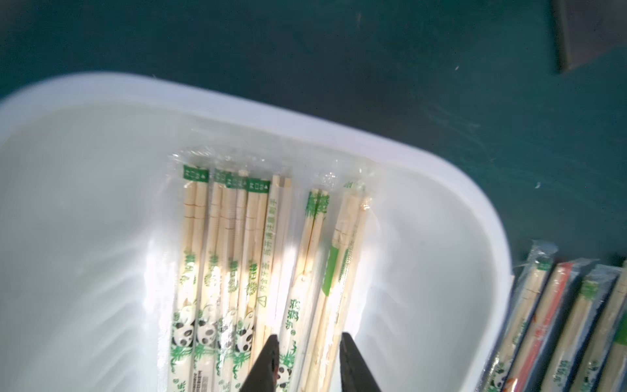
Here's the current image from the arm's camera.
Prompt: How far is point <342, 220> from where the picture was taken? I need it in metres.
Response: Its depth is about 0.124 metres.

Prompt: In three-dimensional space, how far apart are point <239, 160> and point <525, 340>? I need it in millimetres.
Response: I'd say 229 millimetres.

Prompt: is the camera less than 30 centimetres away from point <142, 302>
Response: Yes.

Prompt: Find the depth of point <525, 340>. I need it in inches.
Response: Roughly 6.2 inches.

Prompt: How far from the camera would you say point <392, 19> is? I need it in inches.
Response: Estimated at 4.2 inches.

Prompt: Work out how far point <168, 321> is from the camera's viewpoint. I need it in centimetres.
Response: Estimated at 13.1 centimetres.

